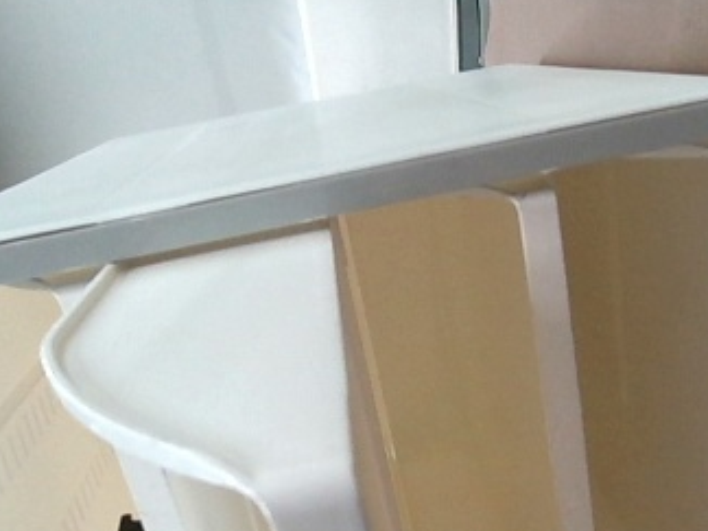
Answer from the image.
Is the spot at pixel (x=167, y=335) less than 9 inches away from where the picture was taken? True or false? -> True
What's the spatial distance between the spot at pixel (x=206, y=440) and the spot at pixel (x=81, y=315)? Report lengths in inches. Tell me briefly. -> Somewhere around 3.7 inches.
The spot at pixel (x=143, y=208) is less than 20 inches from camera, true? True or false? -> True
